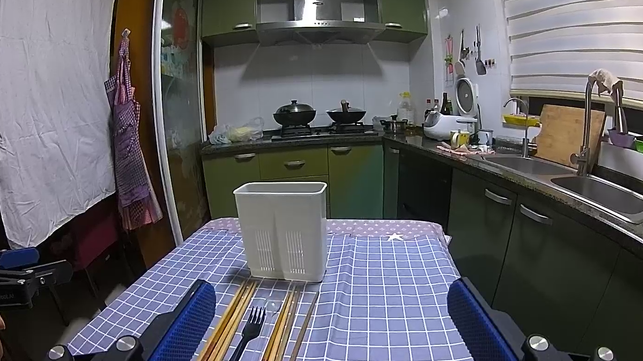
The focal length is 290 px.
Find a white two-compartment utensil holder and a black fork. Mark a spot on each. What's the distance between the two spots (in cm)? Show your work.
White two-compartment utensil holder: at (282, 215), depth: about 43.5 cm
Black fork: at (251, 330), depth: about 35.8 cm
Difference in the image plane: about 16.2 cm
Depth difference = 43.5 - 35.8 = 7.7 cm
Total distance = sqrt(difference in the image plane^2 + depth difference^2) = sqrt(16.2^2 + 7.7^2) = 17.9 cm
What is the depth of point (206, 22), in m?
1.65
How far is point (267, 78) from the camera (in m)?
2.21
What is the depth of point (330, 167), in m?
1.98
